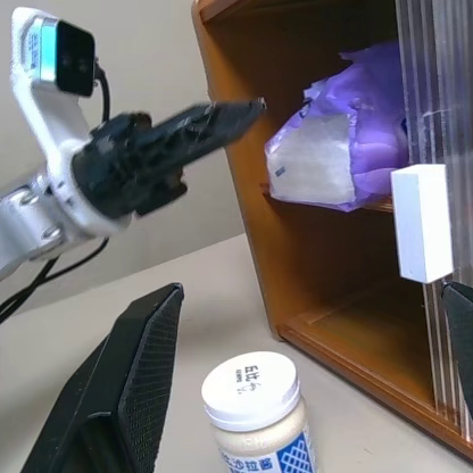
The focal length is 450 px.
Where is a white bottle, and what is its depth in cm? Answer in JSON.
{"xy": [250, 392], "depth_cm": 24.6}
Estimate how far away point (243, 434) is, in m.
0.24
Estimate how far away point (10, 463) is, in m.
0.37
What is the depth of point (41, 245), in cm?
29.1
